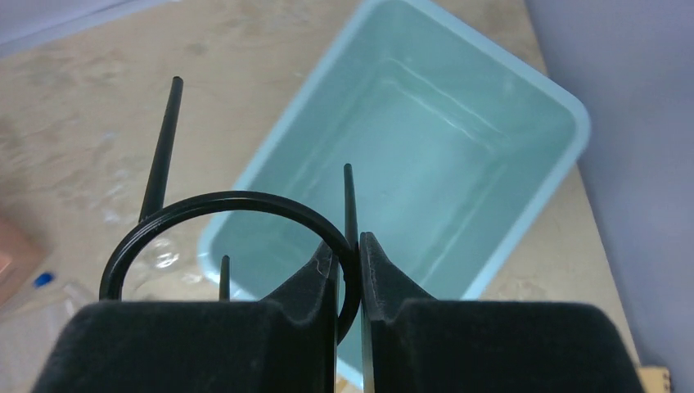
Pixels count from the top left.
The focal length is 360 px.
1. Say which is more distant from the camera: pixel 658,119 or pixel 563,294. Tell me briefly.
The farther one is pixel 563,294.
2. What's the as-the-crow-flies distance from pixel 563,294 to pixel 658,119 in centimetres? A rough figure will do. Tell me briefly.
roughly 21 cm
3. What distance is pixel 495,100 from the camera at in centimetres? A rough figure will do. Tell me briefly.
Roughly 34 cm from the viewpoint.
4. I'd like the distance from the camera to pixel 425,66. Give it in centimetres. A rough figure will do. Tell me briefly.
36 cm.
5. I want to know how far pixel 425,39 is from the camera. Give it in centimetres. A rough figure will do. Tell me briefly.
Close to 32 cm.
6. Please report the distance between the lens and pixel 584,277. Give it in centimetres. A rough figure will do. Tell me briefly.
Maybe 42 cm.
